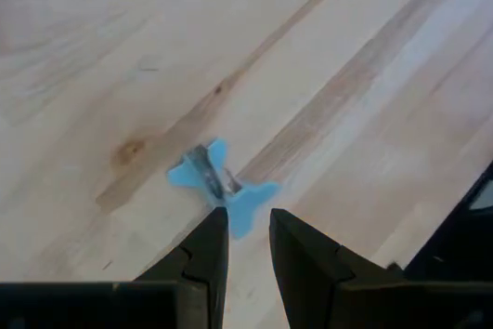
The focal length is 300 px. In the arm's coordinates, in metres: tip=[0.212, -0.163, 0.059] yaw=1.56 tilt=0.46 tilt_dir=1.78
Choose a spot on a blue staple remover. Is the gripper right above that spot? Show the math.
Blue staple remover: at (201, 172)
Spot straight below the gripper: (186, 172)
Gap right in the picture ≈ 0.009 m
Gap up in the picture ≈ 0.000 m
Picture right, in the arm's axes = (cos(yaw), sin(yaw)) = (cos(1.56), sin(1.56)) = (0.011, 1.000)
Picture up, in the arm's axes = (-sin(yaw), cos(yaw)) = (-1.000, 0.011)
Move = gap right × picture right + gap up × picture up = 0.009 × (0.011, 1.000) + 0.000 × (-1.000, 0.011) = (0.000, 0.009) m
New position = tip + move = (0.212, -0.163) + (0.000, 0.009) = (0.212, -0.154) m
Distance to move = √(0.000² + 0.009²) = 0.009 m
Lined up (within 0.02 m)? 0.009 < 0.02, so yes
